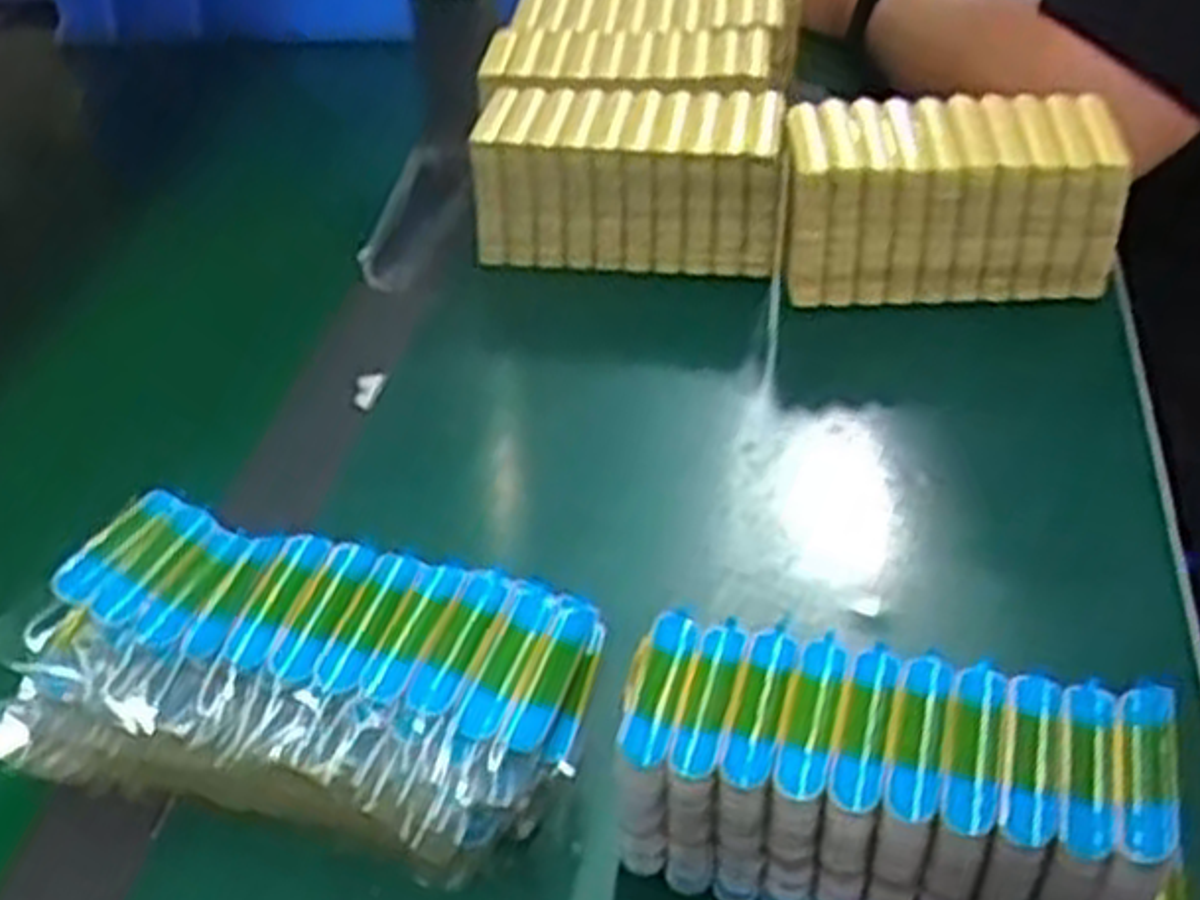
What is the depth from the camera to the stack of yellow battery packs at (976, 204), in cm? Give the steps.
Opposite edges: (784, 206), (1127, 199)
Physical span across the view ≈ 17.3 cm
Apparent span = sqrt((1127 - 784)^2 + (206 - 199)^2) = 343 px
Focal length ≈ 1480 px
Distance = focal length * physical span / apparent span = 1480 * 17.3 / 343 = 74.6 cm
